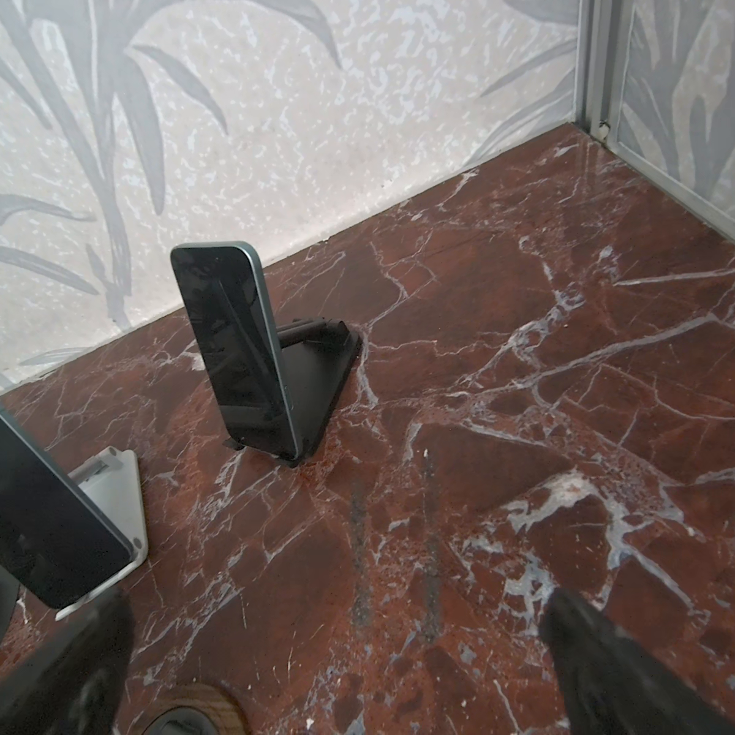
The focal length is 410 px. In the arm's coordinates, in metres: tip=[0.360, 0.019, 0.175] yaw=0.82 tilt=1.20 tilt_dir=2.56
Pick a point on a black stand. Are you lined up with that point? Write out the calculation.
Black stand: pixel (320, 378)
Spot straight below the gripper: (458, 679)
Gap right in the picture ≈ -0.072 m
Gap up in the picture ≈ 0.198 m
Picture right, in the arm's axes = (cos(yaw), sin(yaw)) = (cos(0.82), sin(0.82)) = (0.682, 0.731)
Picture up, in the arm's axes = (-sin(yaw), cos(yaw)) = (-0.731, 0.682)
Move = gap right × picture right + gap up × picture up = -0.072 × (0.682, 0.731) + 0.198 × (-0.731, 0.682) = (-0.194, 0.082) m
New position = tip + move = (0.360, 0.019) + (-0.194, 0.082) = (0.166, 0.101) m
Distance to move = √((-0.194)² + 0.082²) = 0.211 m
Lined up (within 0.02 m)? 0.211 ≥ 0.02, so no
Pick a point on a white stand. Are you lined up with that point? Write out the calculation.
White stand: pixel (126, 493)
Spot straight below the gripper: (458, 679)
Gap right in the picture ≈ -0.254 m
Gap up in the picture ≈ 0.134 m
Picture right, in the arm's axes = (cos(yaw), sin(yaw)) = (cos(0.82), sin(0.82)) = (0.682, 0.731)
Picture up, in the arm's axes = (-sin(yaw), cos(yaw)) = (-0.731, 0.682)
Move = gap right × picture right + gap up × picture up = -0.254 × (0.682, 0.731) + 0.134 × (-0.731, 0.682) = (-0.271, -0.094) m
New position = tip + move = (0.360, 0.019) + (-0.271, -0.094) = (0.089, -0.075) m
Distance to move = √((-0.271)² + (-0.094)²) = 0.287 m
Lined up (within 0.02 m)? 0.287 ≥ 0.02, so no
